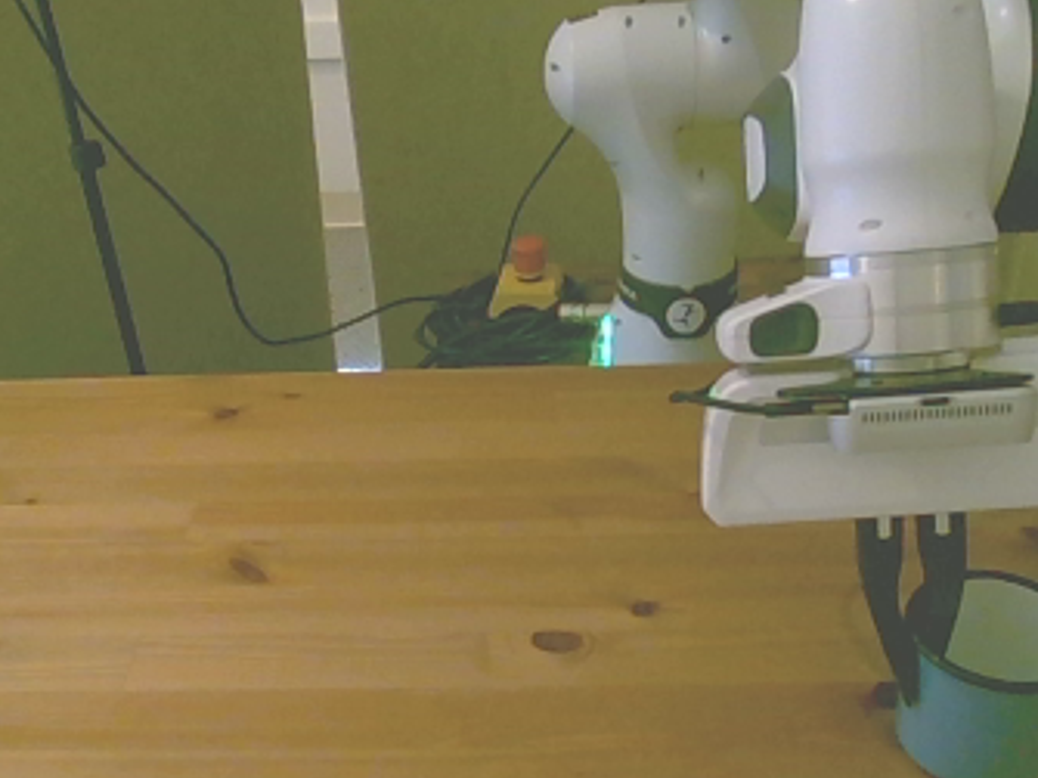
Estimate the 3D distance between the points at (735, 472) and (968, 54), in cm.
21.0
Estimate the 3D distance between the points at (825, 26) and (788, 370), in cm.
15.2
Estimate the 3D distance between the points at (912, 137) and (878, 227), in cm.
4.0
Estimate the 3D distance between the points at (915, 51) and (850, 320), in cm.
11.6
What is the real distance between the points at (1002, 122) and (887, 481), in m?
0.190
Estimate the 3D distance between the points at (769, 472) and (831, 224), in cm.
11.9
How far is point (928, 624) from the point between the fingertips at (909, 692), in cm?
4.1
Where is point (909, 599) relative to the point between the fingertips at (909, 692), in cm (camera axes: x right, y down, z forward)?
-0.7, -4.9, -2.0
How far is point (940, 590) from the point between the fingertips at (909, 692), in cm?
5.9
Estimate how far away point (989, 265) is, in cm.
54.5
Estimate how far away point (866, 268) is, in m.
0.541
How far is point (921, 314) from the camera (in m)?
0.536
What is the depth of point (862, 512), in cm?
58.9
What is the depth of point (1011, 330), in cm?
57.2
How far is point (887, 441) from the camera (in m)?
0.574
